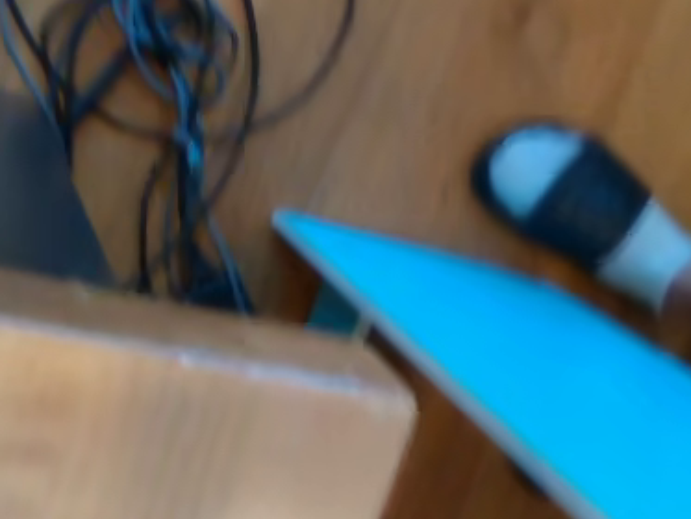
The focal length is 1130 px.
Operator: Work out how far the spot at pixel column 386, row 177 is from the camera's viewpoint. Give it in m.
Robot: It's roughly 0.597 meters from the lens.
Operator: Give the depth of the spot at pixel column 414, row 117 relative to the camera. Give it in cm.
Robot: Maybe 59.4 centimeters.
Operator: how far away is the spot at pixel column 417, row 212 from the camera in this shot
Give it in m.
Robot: Estimated at 0.608 meters.
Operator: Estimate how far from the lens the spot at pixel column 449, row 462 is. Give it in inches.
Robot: Roughly 25.9 inches.
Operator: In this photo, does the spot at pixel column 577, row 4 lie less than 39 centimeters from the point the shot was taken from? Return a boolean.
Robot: false
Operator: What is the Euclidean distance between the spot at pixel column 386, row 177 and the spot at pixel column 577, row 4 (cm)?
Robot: About 13.9 centimeters apart.
